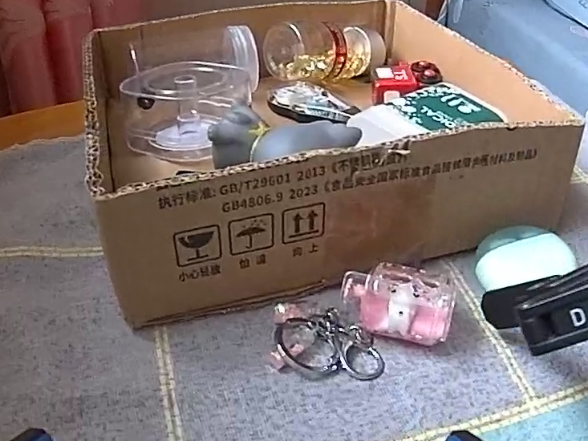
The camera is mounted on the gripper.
To move the box at [204, 242] closer to the middle of the picture, which way would it have to go, left or right?
=> right
Would the centre of the photo get closer to the pink keychain toy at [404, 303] if the pink keychain toy were nudged slightly leftward?
=> yes
